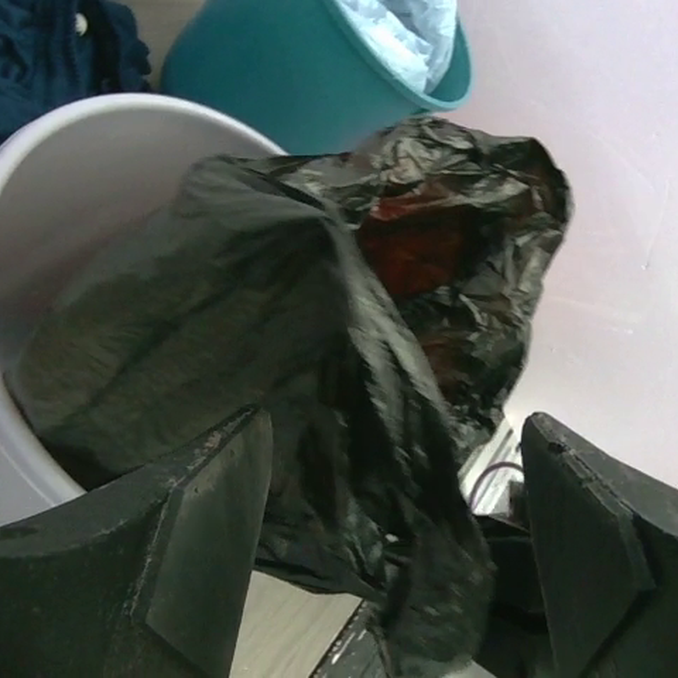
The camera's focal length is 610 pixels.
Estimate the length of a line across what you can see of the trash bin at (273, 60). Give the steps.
Physical span ≈ 31.5 cm
Opposite edges: (163, 77), (471, 77)
Span in the image = 471 - 163 = 308 px
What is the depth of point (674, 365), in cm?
84.5
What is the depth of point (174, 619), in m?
0.086
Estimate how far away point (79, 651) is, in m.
0.063
